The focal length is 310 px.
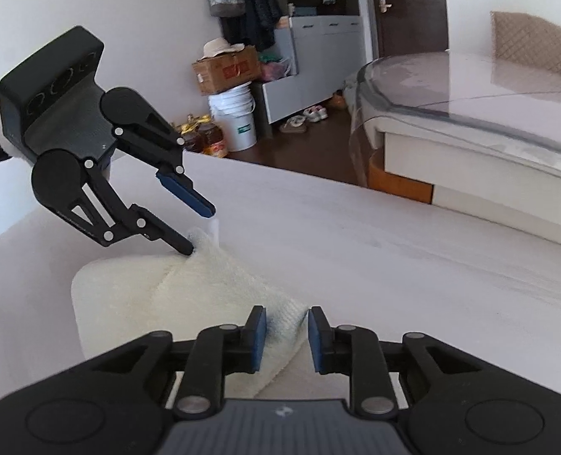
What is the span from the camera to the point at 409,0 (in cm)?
232.0

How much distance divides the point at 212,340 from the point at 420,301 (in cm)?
15.4

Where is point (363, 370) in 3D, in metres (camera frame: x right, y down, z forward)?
(0.021, 0.036, 0.071)

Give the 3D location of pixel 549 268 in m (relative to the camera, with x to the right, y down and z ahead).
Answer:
(0.217, 0.030, 0.181)

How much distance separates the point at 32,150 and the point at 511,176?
0.369m

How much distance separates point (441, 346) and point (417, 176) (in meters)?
0.212

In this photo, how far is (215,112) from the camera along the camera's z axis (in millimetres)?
2038

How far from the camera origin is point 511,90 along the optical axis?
290 mm

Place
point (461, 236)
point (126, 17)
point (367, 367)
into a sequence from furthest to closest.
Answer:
point (126, 17)
point (461, 236)
point (367, 367)

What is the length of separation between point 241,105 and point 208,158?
1.732m

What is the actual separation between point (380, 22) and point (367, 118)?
3321mm

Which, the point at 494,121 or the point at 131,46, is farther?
the point at 131,46

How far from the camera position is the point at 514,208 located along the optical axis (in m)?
0.208

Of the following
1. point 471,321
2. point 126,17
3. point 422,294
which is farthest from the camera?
point 126,17

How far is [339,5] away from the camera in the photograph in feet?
8.564

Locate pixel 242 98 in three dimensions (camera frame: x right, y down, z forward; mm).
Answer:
(-262, -879, 1999)

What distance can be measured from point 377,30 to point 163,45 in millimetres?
2230

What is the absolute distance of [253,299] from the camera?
7.38 inches

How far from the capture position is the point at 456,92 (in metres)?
0.269

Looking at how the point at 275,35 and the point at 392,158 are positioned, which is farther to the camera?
the point at 275,35

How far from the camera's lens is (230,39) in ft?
6.699

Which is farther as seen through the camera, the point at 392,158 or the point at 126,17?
the point at 126,17

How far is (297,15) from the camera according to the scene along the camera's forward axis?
2203mm
